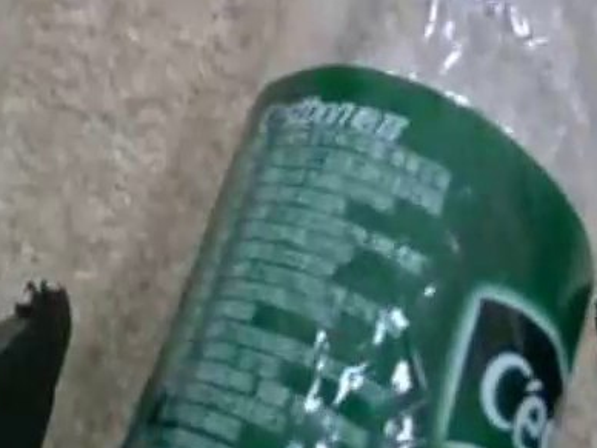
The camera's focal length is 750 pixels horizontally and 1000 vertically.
true distance the surface at (x=200, y=10) to the surface at (x=6, y=145) = 45 mm.
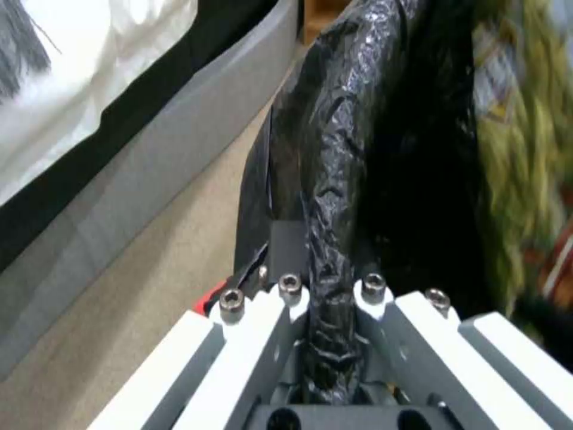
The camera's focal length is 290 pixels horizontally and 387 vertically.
true distance the surface at (x=131, y=306) to the surface at (x=343, y=82) = 595 mm.
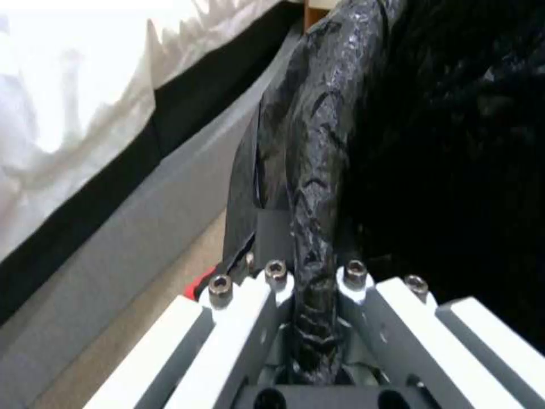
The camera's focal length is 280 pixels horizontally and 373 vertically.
true distance the surface at (x=194, y=199) to the surface at (x=164, y=220) = 84 mm.
